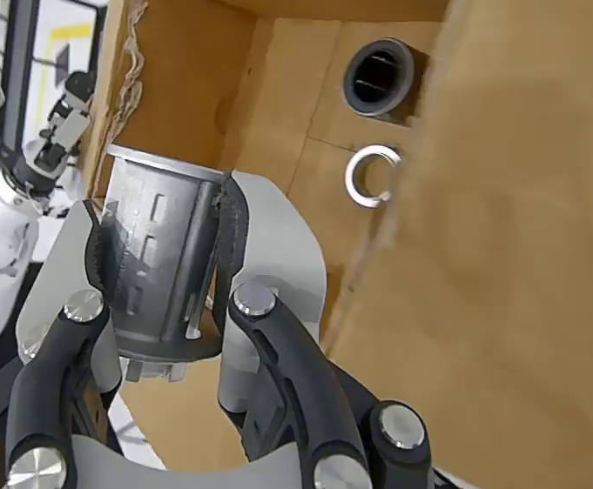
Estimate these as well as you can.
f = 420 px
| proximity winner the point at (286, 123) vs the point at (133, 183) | The point at (133, 183) |
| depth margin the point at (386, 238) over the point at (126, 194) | 0.08 m |
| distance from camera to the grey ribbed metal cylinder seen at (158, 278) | 0.11 m |
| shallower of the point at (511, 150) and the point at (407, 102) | The point at (511, 150) |
